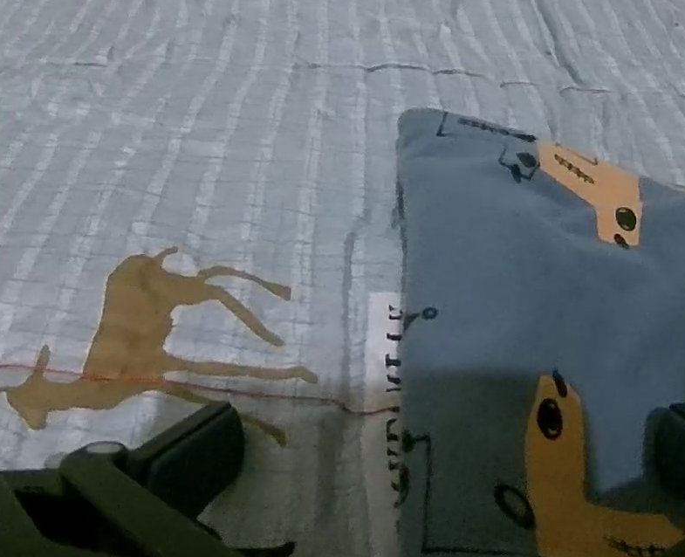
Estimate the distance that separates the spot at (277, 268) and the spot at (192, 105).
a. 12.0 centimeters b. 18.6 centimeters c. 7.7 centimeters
a
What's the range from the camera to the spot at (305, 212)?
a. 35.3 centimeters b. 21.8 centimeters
b
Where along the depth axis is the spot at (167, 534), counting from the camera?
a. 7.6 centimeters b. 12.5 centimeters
a
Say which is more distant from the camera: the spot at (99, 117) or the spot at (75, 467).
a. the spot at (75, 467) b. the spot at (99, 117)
b
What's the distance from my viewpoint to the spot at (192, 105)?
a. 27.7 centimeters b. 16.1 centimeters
a
